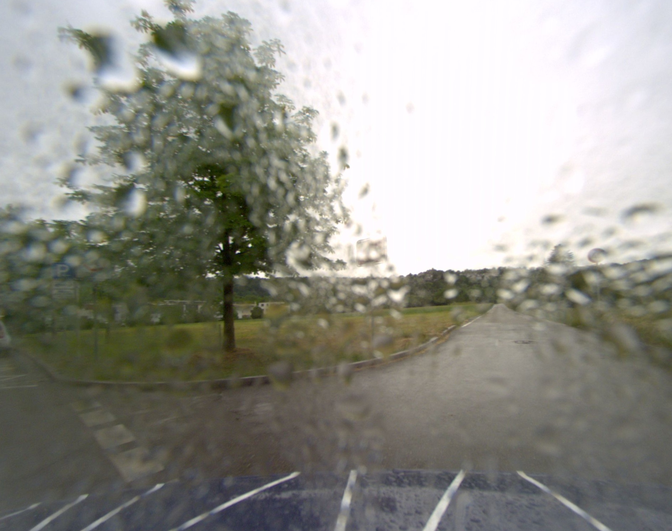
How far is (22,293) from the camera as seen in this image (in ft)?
72.3

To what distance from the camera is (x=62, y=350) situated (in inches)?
529

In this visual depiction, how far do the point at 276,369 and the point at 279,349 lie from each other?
8.57ft

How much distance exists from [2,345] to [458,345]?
16.4 meters

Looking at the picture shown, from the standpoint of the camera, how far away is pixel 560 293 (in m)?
65.9

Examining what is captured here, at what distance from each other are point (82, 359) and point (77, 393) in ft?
15.9

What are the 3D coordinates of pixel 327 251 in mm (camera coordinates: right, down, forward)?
(-194, -353, 9215)

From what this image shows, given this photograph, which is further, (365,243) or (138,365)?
(138,365)

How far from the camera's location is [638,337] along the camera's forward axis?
7.65 metres

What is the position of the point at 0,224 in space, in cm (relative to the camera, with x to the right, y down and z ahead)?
(-2692, -312, 2844)

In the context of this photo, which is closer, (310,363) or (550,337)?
(310,363)

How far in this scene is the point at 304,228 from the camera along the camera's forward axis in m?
7.59

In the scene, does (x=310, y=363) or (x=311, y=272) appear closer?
(x=310, y=363)

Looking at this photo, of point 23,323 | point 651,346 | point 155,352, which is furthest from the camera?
point 23,323

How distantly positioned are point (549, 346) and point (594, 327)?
16.6 feet

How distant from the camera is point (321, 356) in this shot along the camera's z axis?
909cm

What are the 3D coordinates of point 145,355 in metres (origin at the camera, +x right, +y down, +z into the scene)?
(-6.04, 2.89, 10.41)

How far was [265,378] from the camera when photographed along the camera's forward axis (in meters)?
6.64

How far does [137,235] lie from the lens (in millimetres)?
6288

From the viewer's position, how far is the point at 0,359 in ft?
41.7

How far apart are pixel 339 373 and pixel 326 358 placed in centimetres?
227

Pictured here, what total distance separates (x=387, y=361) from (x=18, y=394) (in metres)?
7.71

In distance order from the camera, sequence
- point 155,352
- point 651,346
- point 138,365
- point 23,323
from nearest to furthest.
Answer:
point 651,346, point 138,365, point 155,352, point 23,323
